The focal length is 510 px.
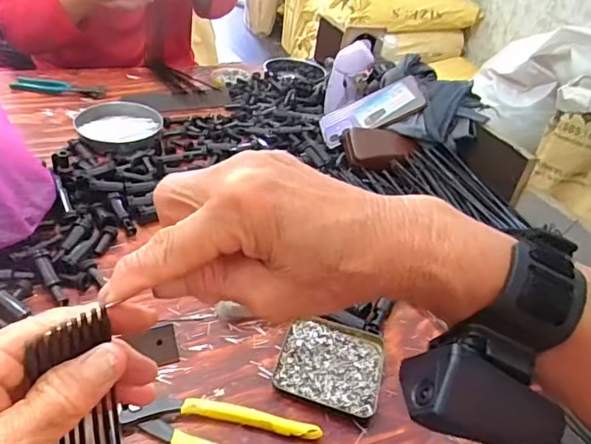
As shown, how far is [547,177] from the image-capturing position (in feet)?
5.039

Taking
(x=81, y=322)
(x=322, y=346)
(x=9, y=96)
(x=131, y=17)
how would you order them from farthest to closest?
(x=131, y=17) > (x=9, y=96) > (x=322, y=346) > (x=81, y=322)

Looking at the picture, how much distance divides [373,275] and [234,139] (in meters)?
0.602

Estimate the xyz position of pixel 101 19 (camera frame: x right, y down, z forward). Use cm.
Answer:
(-41.4, -43.0, 106.3)

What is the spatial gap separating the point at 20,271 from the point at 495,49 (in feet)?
6.395

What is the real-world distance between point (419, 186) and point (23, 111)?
2.051 feet

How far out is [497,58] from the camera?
5.928 feet

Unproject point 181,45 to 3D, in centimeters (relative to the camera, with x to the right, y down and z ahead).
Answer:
(-26.4, -40.8, 116.1)

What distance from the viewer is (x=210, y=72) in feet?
3.328

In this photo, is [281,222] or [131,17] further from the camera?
[131,17]

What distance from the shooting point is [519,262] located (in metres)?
0.216

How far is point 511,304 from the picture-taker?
0.705 ft

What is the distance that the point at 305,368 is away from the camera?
47.5 centimetres

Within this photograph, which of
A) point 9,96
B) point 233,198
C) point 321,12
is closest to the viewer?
point 233,198

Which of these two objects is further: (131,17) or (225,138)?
(131,17)

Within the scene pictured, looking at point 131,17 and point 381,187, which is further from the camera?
point 131,17

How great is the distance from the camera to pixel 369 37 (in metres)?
0.843

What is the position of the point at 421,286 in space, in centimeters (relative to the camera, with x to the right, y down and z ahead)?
(5.3, 2.7, 21.6)

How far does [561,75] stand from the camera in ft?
5.073

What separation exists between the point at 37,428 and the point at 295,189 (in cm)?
13.8

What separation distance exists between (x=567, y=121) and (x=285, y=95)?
3.237ft

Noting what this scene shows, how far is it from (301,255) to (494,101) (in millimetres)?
1757

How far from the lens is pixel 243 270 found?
8.73 inches
